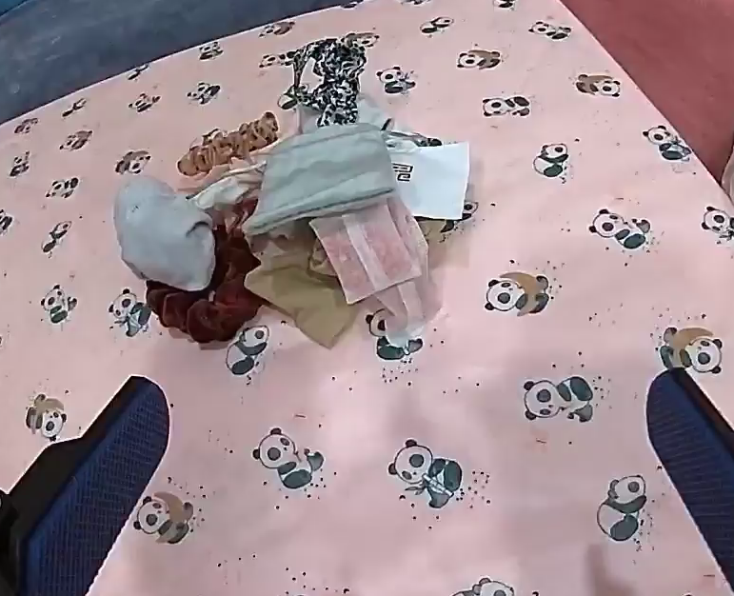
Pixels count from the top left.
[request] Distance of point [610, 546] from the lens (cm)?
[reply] 23.0
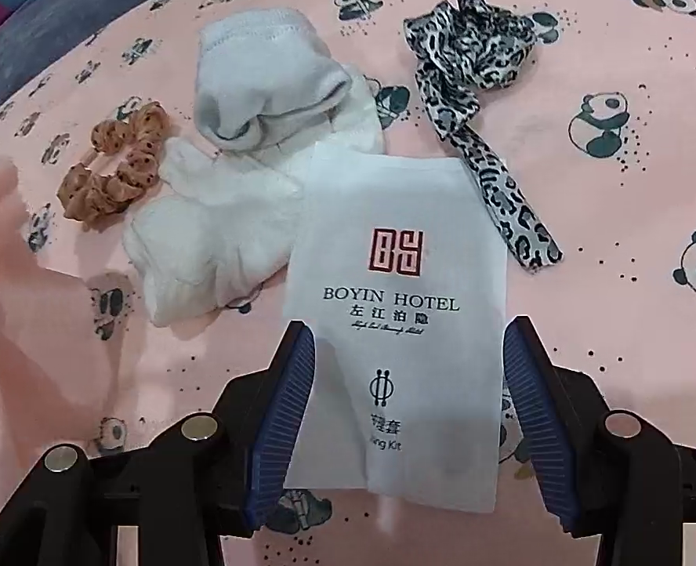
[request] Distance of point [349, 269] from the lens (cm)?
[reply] 14.2
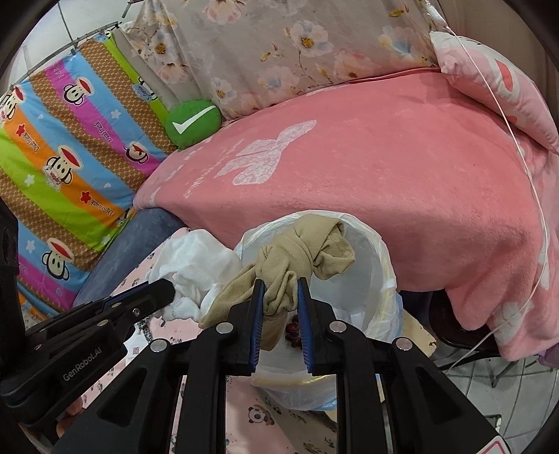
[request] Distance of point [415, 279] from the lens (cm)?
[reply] 30.2
